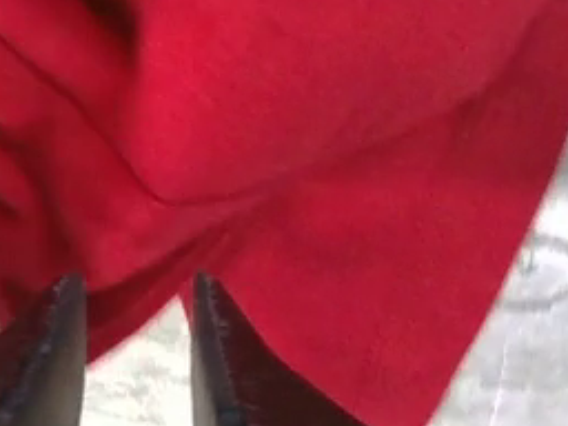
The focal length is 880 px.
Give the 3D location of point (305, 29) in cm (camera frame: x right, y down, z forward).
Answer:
(0.3, -3.0, 14.3)

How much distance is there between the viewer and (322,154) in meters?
0.166

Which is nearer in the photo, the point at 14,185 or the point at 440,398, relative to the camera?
the point at 14,185

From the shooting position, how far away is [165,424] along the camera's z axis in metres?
0.257

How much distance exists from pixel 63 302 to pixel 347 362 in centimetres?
11.5

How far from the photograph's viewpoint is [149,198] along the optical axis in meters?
0.166

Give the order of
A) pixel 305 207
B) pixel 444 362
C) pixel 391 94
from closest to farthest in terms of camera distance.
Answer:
pixel 391 94, pixel 305 207, pixel 444 362

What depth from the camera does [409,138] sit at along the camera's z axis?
0.201m

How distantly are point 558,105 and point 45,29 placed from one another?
0.374 ft

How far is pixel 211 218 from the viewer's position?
17.5 cm

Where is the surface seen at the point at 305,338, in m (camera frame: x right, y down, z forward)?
(0.005, 0.032, 0.226)

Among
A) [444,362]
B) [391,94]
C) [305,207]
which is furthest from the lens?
[444,362]

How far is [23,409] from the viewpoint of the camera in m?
0.091

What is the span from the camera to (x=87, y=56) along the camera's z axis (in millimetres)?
152

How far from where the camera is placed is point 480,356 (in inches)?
9.22

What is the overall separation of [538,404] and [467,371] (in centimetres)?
2.1

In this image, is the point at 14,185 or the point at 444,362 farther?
the point at 444,362

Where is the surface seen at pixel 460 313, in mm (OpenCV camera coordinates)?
(43, 25, 225)

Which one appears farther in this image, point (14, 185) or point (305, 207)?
point (305, 207)

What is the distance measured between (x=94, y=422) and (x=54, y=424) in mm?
150

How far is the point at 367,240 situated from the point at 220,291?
0.269 feet

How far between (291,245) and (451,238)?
1.49 inches

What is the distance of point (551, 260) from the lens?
8.66 inches
